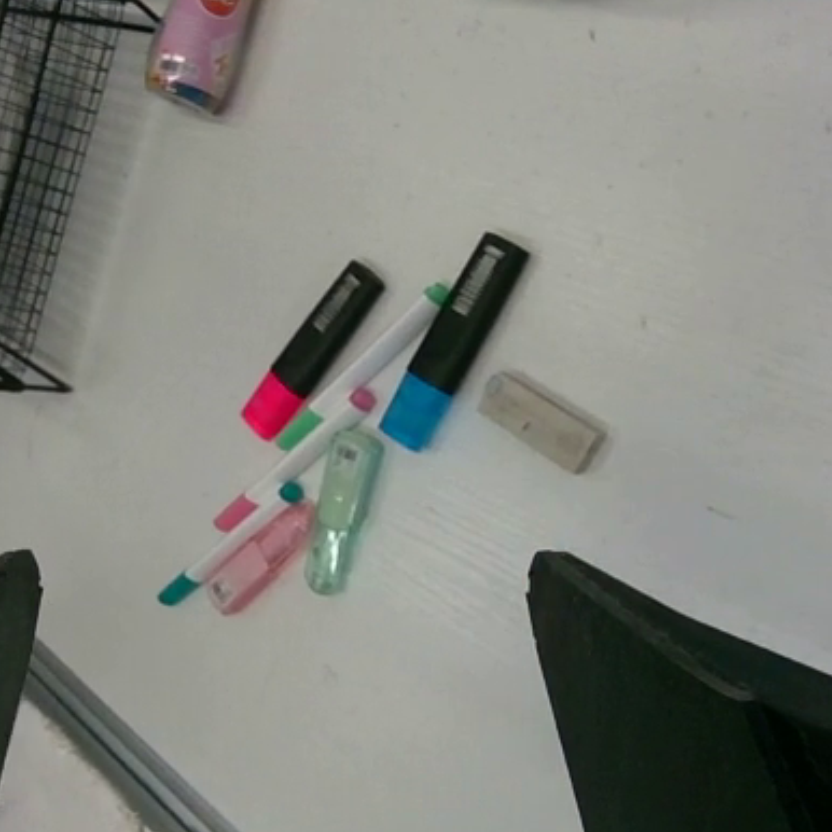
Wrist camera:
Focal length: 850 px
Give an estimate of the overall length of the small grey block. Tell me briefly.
Around 5 centimetres long.
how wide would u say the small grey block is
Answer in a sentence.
It's about 2 centimetres across.
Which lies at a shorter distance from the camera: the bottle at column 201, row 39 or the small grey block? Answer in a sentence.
The small grey block is nearer.
